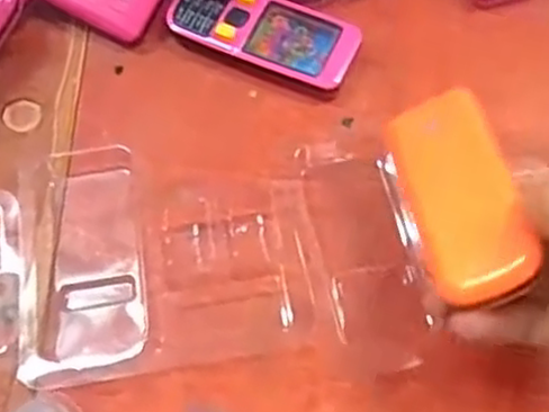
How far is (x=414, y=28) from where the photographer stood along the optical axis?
427mm

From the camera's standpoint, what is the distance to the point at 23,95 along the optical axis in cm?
41.8

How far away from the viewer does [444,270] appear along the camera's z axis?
31.5cm

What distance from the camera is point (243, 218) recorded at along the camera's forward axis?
15.37 inches

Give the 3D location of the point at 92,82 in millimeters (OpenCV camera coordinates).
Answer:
(-97, -66, 420)

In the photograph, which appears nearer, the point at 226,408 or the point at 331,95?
the point at 226,408

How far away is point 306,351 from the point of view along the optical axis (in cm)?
36.4

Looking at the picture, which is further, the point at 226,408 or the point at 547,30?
the point at 547,30

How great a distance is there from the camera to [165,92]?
42.0 centimetres

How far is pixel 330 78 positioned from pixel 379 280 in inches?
4.55

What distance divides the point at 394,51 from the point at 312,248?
0.121m

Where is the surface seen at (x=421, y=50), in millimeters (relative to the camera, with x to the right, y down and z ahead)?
(79, -84, 420)

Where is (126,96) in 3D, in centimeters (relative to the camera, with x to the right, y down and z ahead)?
(-7.9, -5.9, 42.0)

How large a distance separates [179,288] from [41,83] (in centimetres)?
13.8

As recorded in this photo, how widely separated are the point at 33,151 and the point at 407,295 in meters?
0.204

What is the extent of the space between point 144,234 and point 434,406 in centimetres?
16.1

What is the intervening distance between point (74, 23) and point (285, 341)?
0.204 meters

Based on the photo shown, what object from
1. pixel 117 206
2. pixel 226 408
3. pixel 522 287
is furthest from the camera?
pixel 117 206

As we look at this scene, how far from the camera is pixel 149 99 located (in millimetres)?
420

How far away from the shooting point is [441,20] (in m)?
0.429

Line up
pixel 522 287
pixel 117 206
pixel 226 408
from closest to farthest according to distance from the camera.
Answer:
pixel 522 287, pixel 226 408, pixel 117 206

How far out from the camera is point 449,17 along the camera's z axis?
0.430m

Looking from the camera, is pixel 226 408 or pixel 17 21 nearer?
pixel 226 408
